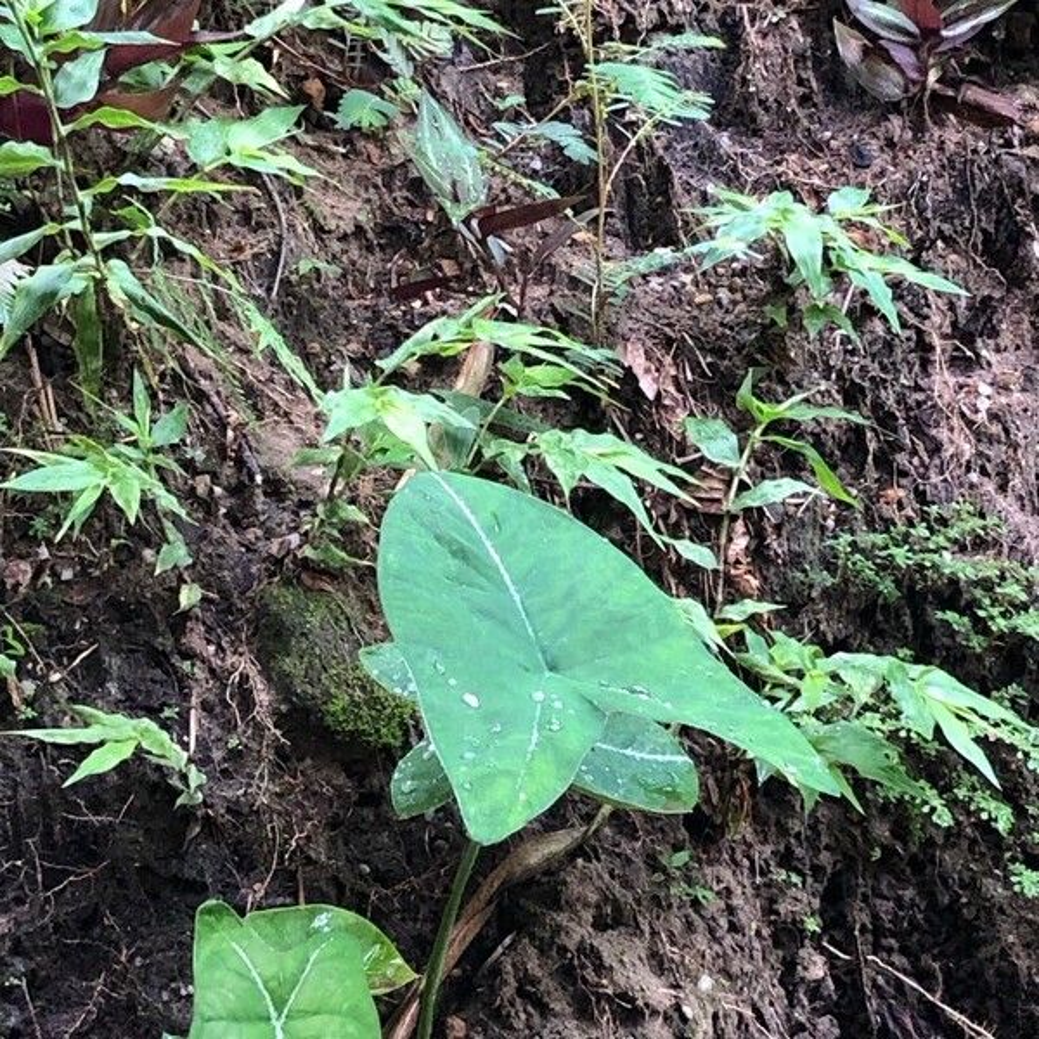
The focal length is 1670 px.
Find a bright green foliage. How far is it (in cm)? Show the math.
Position in the image: (546, 650)
Edges: (380, 549), (833, 788)
Size in pixels = √((833 - 380)² + (788 - 549)²) = 512 px
Physical size ≈ 21.4 cm
Distance from the camera = focal length × physical size / size in pixels = 1670 × 21.4 / 512 = 69.8 cm
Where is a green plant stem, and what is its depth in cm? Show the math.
Position in the image: (59, 139)
Edges: (18, 4), (97, 271)
Size in pixels = √((97 - 18)² + (271 - 4)²) = 278 px
Physical size ≈ 14.9 cm
Distance from the camera = focal length × physical size / size in pixels = 1670 × 14.9 / 278 = 89.5 cm
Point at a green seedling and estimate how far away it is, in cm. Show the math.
Position in the image: (818, 253)
Edges: (700, 212), (963, 295)
Size in pixels = √((963 - 700)² + (295 - 212)²) = 276 px
Physical size ≈ 18.5 cm
Distance from the camera = focal length × physical size / size in pixels = 1670 × 18.5 / 276 = 111.9 cm
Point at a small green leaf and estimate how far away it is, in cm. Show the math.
Position in the image: (771, 494)
Edges: (731, 506), (813, 487)
Size in pixels = √((813 - 731)² + (506 - 487)²) = 84 px
Physical size ≈ 5.4 cm
Distance from the camera = focal length × physical size / size in pixels = 1670 × 5.4 / 84 = 107.4 cm
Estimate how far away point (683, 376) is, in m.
1.195
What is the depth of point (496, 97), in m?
1.365
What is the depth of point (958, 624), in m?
1.132
